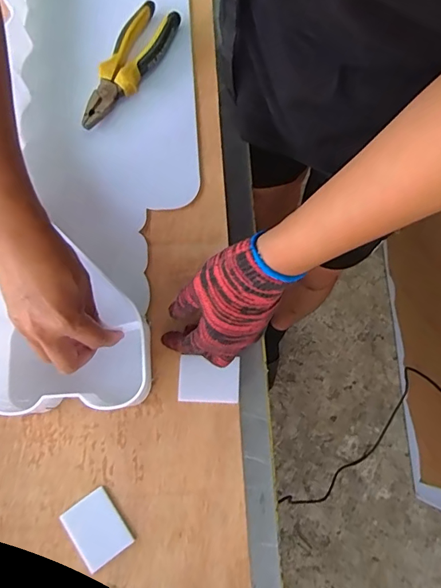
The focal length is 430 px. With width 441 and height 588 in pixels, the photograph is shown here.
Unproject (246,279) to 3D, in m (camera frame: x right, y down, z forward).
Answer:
(0.022, -0.012, 0.360)

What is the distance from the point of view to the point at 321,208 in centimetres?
32.6

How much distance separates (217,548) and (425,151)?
40.1 cm

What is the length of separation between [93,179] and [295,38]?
287 millimetres

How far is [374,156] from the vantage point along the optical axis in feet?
1.02

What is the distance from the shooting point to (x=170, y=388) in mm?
464

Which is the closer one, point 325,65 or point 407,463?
point 325,65

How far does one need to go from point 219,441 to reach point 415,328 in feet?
2.75

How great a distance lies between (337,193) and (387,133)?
5.3cm

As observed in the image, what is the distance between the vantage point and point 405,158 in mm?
284

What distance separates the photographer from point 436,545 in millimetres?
1130

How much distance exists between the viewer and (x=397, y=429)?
46.89 inches

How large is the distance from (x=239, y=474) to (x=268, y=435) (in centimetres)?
5.2

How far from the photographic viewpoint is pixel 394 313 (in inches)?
48.96

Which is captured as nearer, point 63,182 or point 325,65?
point 325,65

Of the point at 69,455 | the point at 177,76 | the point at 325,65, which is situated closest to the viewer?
the point at 325,65

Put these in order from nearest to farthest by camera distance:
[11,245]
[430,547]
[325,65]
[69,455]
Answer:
[11,245] → [325,65] → [69,455] → [430,547]

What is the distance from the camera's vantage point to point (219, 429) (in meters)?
0.45

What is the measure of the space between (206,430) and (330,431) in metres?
0.84

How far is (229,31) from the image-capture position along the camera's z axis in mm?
450

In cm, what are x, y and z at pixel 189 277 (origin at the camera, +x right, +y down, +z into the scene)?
(-3.5, -1.9, 49.4)

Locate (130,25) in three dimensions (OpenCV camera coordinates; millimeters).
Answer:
(-111, -334, 535)

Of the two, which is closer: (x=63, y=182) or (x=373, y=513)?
(x=63, y=182)
